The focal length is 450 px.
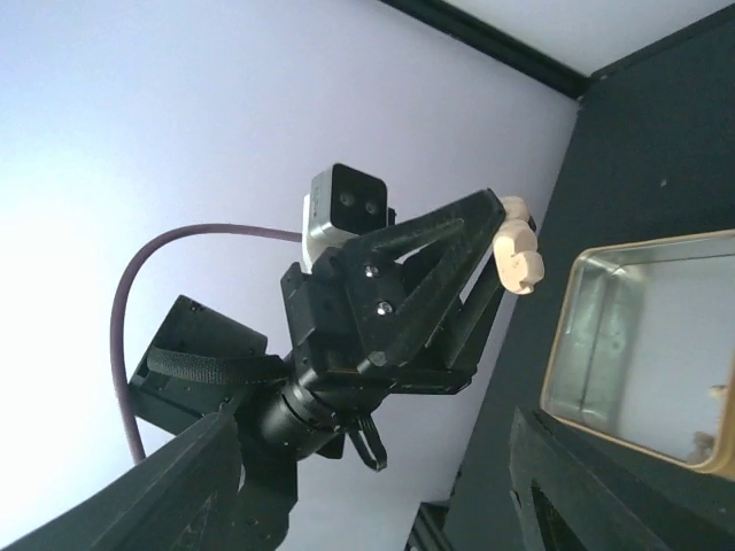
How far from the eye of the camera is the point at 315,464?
2.277ft

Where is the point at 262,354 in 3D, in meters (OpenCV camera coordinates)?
(-0.060, 0.046, 0.269)

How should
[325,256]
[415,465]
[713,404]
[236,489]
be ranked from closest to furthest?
[236,489]
[325,256]
[713,404]
[415,465]

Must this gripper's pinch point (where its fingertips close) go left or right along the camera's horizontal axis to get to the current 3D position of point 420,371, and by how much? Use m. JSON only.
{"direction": "right", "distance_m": 0.024}

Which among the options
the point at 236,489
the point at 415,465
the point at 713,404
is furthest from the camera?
the point at 415,465

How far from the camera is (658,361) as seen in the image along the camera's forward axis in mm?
422

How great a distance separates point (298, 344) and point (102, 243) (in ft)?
1.675

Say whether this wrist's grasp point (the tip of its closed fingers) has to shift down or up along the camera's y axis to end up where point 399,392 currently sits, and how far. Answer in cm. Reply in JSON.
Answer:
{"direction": "down", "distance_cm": 2.4}

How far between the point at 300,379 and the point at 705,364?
36.7cm

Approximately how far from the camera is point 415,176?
0.693m

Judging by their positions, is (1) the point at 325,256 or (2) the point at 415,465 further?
(2) the point at 415,465

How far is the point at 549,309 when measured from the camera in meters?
0.600

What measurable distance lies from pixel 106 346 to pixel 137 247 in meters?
0.142

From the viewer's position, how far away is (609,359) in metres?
0.479

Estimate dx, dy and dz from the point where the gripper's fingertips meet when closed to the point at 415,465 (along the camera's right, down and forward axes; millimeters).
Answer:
(83, 275, 638)

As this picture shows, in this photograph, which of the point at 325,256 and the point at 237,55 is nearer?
the point at 325,256

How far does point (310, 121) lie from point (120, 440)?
0.528 meters

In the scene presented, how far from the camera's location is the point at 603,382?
47.6 cm

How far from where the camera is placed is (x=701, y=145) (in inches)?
18.00

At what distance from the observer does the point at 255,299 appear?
0.648 meters

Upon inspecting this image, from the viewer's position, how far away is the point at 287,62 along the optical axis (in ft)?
2.090

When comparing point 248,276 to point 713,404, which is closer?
point 713,404

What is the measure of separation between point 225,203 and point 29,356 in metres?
0.327

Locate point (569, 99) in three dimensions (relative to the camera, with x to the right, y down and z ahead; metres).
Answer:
(0.341, -0.294, 0.738)

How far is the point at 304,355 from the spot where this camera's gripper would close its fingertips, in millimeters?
110

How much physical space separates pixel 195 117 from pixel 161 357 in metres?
0.479

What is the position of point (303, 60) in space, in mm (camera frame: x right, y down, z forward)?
(-85, -311, 642)
